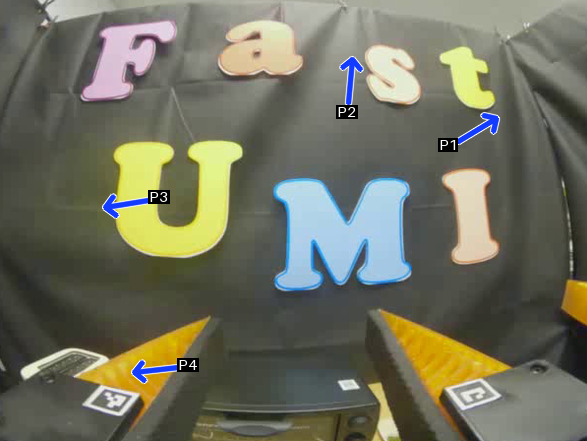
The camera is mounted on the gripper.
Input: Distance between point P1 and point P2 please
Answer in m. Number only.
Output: 0.574
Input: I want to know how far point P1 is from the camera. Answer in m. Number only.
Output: 0.903
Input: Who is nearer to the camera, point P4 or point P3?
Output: point P4
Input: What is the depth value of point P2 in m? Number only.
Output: 0.876
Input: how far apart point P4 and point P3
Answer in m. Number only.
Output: 0.804
